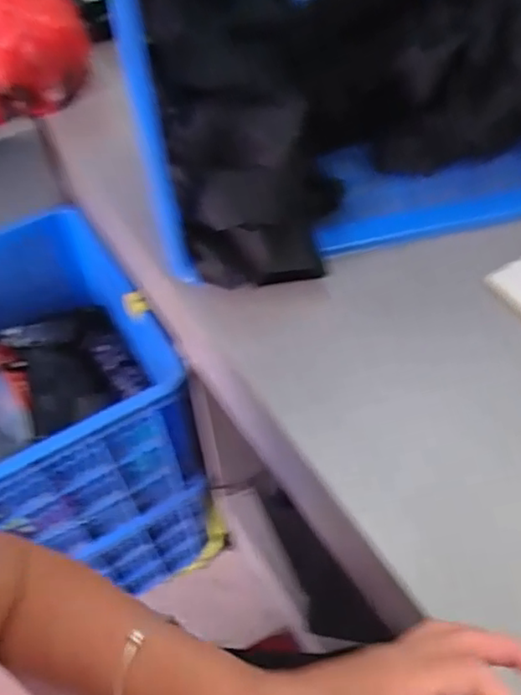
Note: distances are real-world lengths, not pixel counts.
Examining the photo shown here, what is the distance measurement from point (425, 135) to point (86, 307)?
0.624 metres

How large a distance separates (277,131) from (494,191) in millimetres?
278

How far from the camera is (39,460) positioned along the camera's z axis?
74.6 centimetres

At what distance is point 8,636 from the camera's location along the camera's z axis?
0.377m

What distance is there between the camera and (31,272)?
98.8cm

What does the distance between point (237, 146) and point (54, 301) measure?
539 mm

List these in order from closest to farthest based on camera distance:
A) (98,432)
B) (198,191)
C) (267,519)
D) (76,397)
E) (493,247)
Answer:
(198,191) < (493,247) < (98,432) < (76,397) < (267,519)

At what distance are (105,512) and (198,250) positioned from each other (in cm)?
46.8

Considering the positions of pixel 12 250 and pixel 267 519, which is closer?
pixel 12 250

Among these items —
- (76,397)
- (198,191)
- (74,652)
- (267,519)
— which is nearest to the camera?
(74,652)

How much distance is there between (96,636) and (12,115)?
76.9 cm

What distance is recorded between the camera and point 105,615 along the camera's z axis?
1.287 feet

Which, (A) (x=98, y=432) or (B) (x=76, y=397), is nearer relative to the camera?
(A) (x=98, y=432)

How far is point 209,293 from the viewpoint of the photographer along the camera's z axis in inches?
26.66

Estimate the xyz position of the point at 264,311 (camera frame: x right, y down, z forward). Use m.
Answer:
(0.004, -0.038, 0.666)

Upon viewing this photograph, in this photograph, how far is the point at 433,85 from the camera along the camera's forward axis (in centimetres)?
69.8

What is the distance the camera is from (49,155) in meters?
0.887

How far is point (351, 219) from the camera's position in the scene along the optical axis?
718mm

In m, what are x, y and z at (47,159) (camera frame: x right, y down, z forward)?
(-0.302, -0.266, 0.893)

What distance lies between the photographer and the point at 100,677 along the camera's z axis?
369mm

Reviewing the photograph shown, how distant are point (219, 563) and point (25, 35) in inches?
37.05

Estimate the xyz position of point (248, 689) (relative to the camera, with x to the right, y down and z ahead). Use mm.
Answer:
(-7, 185, 334)

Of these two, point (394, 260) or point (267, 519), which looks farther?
point (267, 519)
